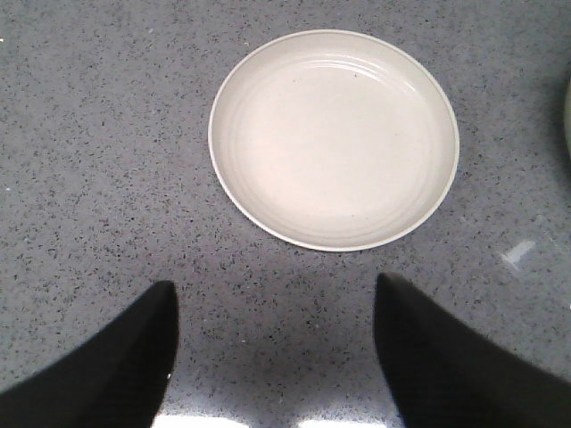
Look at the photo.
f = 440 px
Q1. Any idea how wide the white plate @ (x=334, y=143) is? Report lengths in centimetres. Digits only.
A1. 19.3

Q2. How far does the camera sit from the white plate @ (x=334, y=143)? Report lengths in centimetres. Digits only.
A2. 36.6

